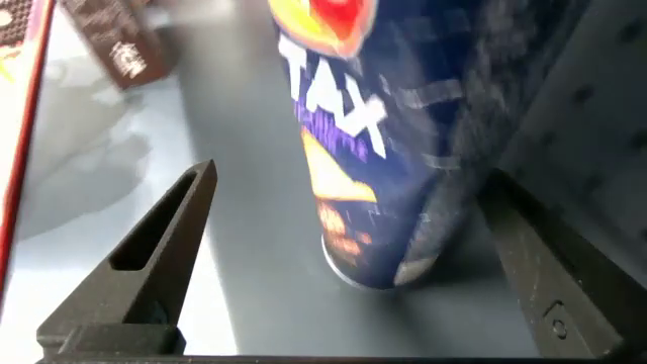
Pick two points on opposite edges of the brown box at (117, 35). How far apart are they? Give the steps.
Real span ≈ 4.6 cm
Edge pixels: (93, 51), (141, 20)
Span in pixels = √((141 - 93)² + (51 - 20)²) = 57 px
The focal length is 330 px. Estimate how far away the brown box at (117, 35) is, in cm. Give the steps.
Depth = focal length · real span / span in pixels = 330 · 4.6 / 57 = 26.6 cm
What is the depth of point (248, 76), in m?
0.293
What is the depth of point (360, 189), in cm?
9.8
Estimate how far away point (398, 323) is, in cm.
17.8
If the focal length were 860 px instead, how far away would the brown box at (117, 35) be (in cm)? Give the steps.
Depth = focal length · real span / span in pixels = 860 · 4.6 / 57 = 69.4 cm
